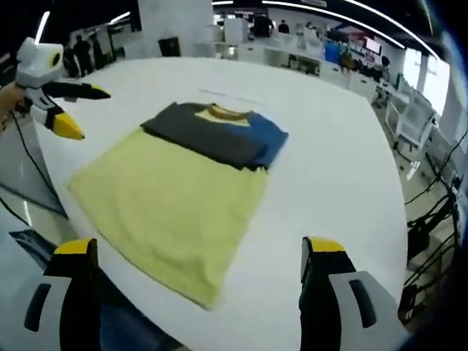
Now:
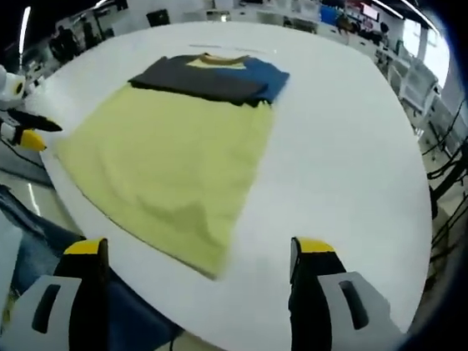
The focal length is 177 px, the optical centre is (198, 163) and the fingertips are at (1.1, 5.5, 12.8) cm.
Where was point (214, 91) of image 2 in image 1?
[219, 151]
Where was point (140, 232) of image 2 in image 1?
[151, 271]
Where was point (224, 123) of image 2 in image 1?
[224, 186]
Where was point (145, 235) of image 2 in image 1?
[155, 274]
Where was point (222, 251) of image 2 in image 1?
[217, 290]
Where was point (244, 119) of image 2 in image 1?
[242, 184]
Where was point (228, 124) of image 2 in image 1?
[228, 188]
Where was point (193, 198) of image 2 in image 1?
[195, 251]
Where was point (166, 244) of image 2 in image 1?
[172, 282]
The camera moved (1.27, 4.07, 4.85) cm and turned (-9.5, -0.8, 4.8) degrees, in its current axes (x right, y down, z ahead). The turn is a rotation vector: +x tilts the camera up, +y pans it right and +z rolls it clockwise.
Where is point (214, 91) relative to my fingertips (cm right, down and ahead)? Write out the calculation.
Same point in image 1: (219, 151)
Lens distortion: too large to triangulate
Depth by eye ≈ 28.4 cm
Right of the camera ≈ 2.8 cm
Down from the camera ≈ -12.3 cm
From the fingertips = (right, down, depth) − fingertips = (2.8, -12.3, 28.4) − (1.1, 5.5, 12.8) = (1.7, -17.8, 15.6) cm
Between the fingers? no
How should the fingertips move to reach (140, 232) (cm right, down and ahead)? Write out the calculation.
Same point in image 1: (151, 271)
Lens distortion: too large to triangulate
Depth by eye ≈ 16.2 cm
Right of the camera ≈ -5.8 cm
Down from the camera ≈ 7.0 cm
From the fingertips = (right, down, depth) − fingertips = (-5.8, 7.0, 16.2) − (1.1, 5.5, 12.8) = (-6.9, 1.5, 3.4) cm
Between the fingers? no
